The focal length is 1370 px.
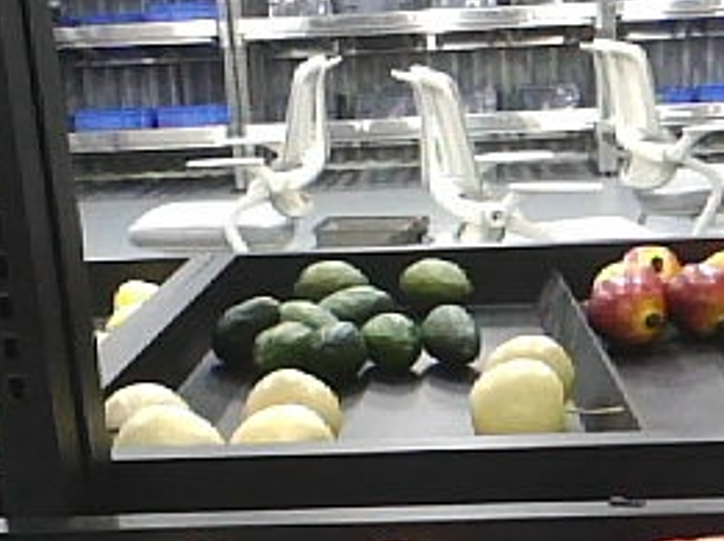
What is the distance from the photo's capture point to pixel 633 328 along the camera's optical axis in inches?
52.64

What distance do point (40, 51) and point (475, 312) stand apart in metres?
0.809

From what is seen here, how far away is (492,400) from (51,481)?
13.70 inches

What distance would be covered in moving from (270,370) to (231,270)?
12.11 inches

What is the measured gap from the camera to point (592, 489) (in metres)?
0.895

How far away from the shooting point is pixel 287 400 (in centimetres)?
106.2

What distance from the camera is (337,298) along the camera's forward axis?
1.447m

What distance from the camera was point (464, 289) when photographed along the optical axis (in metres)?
1.534

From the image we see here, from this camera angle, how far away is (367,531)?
2.619 feet

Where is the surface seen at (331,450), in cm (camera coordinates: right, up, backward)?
(-2.1, -12.1, -91.1)

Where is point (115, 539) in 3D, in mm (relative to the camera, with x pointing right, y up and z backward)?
(-147, -161, -818)

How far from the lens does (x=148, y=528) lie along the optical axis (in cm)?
81.6

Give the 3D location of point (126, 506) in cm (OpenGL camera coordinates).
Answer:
(-15.9, -15.9, -92.6)

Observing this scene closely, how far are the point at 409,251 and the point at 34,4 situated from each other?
81.9 cm

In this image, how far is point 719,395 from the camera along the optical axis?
3.987 feet

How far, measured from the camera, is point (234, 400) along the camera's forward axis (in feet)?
4.247
